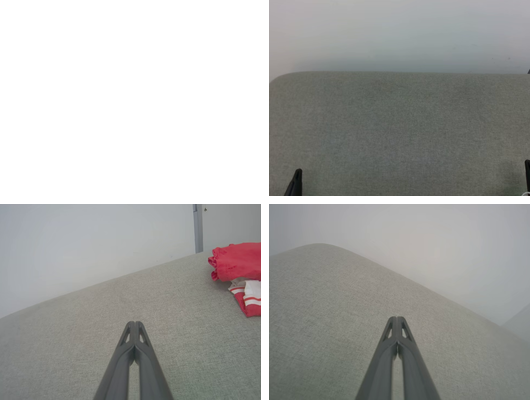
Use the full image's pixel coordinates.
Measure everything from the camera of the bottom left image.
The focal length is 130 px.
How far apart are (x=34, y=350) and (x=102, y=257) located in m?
0.429

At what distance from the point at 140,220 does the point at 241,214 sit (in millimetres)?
443

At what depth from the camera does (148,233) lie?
0.532 meters

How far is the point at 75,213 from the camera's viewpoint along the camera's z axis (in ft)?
1.587

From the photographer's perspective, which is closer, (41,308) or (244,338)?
(244,338)

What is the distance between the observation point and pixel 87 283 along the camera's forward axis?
63.8cm

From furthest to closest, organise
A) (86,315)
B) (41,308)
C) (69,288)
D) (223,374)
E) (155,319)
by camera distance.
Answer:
(69,288)
(41,308)
(86,315)
(155,319)
(223,374)

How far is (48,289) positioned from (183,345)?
2.209 ft

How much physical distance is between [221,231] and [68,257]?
0.688 m

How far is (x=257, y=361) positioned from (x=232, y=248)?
0.210 metres

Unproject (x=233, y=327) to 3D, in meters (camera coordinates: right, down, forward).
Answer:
(0.136, 0.033, 0.172)

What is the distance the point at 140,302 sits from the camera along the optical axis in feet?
0.887

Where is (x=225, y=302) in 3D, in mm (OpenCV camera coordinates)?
(150, 1, 206)

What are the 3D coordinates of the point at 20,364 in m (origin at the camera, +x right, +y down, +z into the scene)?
(-0.215, 0.122, 0.258)

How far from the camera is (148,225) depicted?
0.517 m

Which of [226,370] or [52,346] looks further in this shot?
[52,346]

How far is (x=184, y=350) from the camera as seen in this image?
0.562 ft

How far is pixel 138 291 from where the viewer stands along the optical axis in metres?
0.308

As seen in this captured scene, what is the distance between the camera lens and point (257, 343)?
14.7cm

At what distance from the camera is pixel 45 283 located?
2.073ft

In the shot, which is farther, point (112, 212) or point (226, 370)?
point (112, 212)

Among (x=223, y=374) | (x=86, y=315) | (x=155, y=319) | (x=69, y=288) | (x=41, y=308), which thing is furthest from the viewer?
(x=69, y=288)

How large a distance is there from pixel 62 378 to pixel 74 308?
18.1 centimetres
